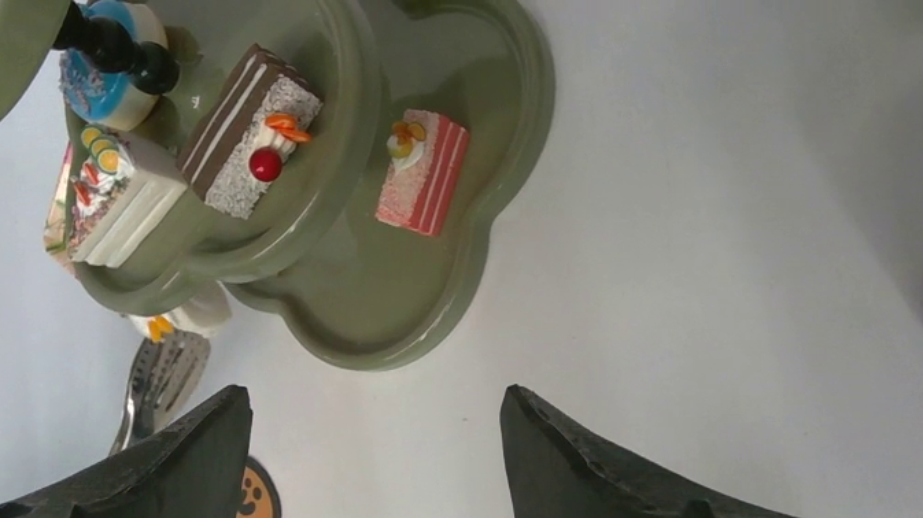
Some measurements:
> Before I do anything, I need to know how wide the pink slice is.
1.5 inches
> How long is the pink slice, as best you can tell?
2.5 inches
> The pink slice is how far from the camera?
13.0 inches
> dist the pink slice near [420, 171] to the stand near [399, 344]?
4.0 inches
